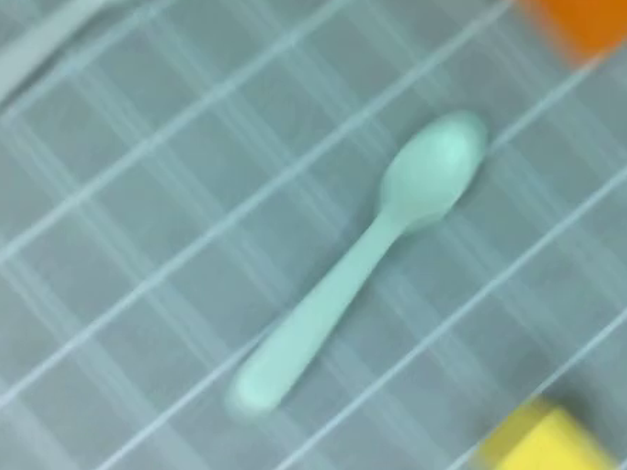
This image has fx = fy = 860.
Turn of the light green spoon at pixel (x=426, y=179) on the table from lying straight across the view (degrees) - 53°
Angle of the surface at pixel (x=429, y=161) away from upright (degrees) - 83°
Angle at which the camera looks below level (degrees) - 88°
